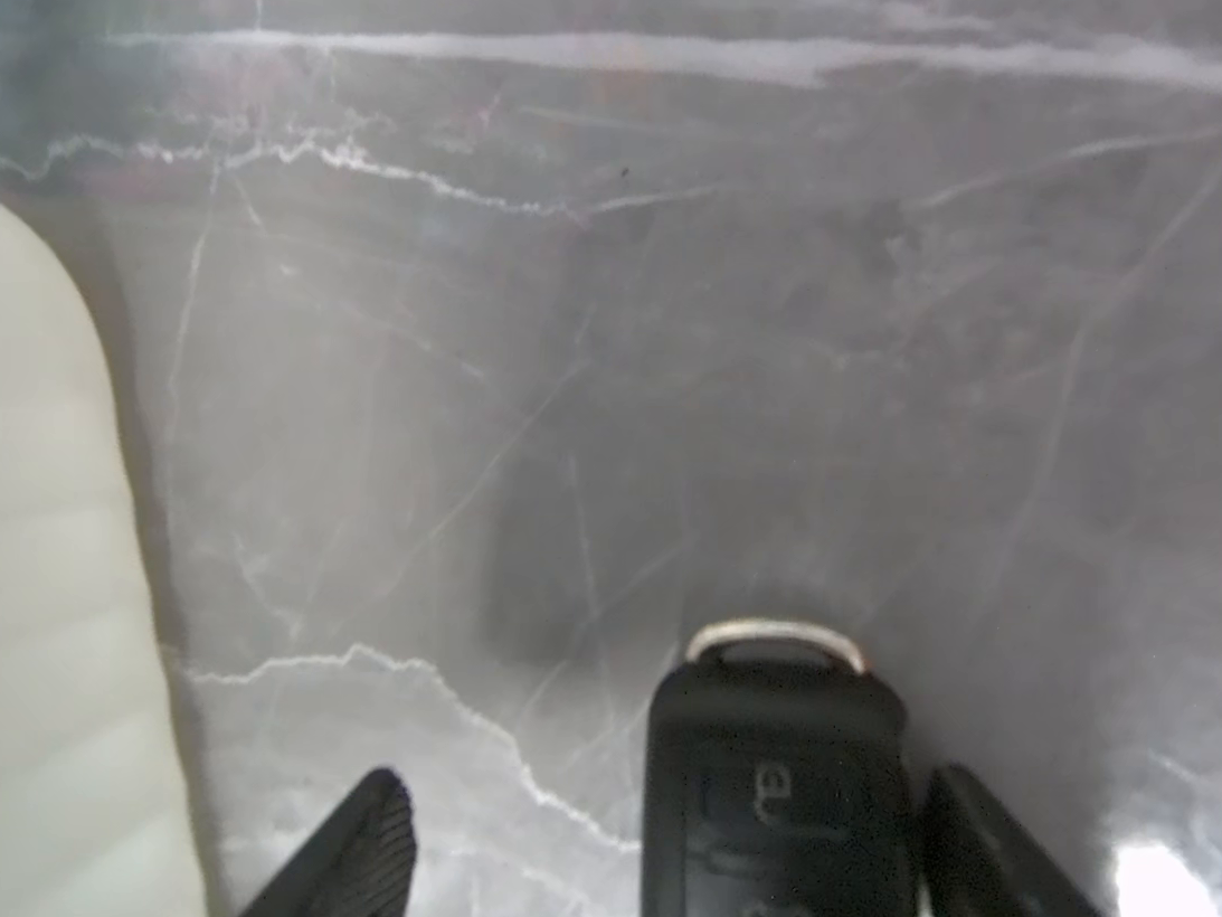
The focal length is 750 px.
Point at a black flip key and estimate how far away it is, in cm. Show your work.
Location: (778, 834)
Edges: (643, 847), (912, 843)
Size in pixels = √((912 − 643)² + (847 − 843)²) = 269 px
Physical size ≈ 3.1 cm
Depth = focal length × physical size ÷ size in pixels = 750 × 3.1 ÷ 269 = 8.6 cm
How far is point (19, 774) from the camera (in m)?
0.099
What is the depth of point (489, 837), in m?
0.114
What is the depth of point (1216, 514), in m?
0.085
